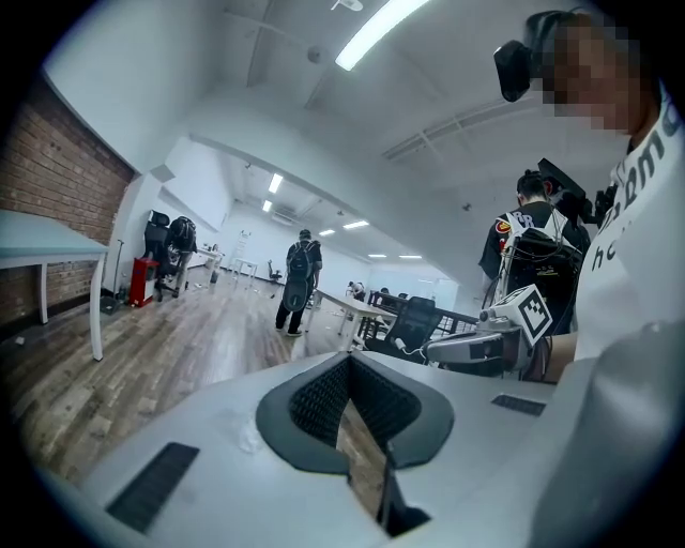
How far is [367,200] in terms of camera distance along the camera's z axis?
256.7 cm

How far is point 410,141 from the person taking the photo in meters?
2.040

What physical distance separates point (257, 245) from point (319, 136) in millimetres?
4753

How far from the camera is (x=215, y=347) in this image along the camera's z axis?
1.265 meters

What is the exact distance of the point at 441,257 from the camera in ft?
12.293

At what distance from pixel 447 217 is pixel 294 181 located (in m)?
3.630

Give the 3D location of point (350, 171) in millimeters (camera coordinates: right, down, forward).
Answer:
(71, -1623, 2322)

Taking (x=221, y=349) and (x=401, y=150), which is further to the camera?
(x=401, y=150)

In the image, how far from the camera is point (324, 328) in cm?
323.5

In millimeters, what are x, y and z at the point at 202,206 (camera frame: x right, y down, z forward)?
(-3362, -1592, 2896)

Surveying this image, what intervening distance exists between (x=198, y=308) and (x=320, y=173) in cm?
264.4

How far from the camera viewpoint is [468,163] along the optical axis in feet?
6.681

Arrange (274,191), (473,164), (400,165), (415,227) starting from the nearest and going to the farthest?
1. (473,164)
2. (400,165)
3. (415,227)
4. (274,191)

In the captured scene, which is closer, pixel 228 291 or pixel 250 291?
pixel 228 291

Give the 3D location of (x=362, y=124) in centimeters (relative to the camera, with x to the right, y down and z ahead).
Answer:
(25.6, -235.2, 200.6)

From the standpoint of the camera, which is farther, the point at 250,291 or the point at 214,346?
the point at 250,291

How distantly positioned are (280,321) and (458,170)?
4001 millimetres

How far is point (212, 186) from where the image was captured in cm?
299.6

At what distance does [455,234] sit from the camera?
3.764 metres

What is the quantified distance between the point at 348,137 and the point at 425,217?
2283mm

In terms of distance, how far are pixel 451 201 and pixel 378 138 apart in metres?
2.222

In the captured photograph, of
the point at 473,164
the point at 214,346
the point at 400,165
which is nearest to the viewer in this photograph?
the point at 214,346

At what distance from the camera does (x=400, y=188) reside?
9.411 feet
